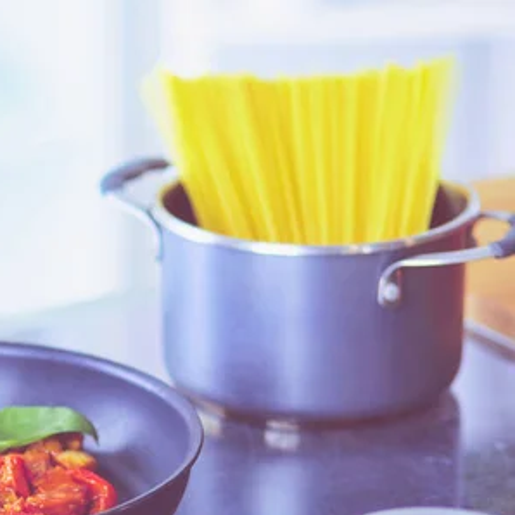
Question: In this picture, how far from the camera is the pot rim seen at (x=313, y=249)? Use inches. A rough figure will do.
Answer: 49 inches, roughly.

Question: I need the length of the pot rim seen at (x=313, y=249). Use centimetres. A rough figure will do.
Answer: Approximately 18 centimetres.

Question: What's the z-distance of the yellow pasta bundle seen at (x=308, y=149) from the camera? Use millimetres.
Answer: I'd say 1305 millimetres.

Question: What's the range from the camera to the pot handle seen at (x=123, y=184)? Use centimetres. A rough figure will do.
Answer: Maybe 137 centimetres.

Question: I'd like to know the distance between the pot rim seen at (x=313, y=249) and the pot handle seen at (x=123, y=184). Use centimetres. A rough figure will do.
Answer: ~17 centimetres

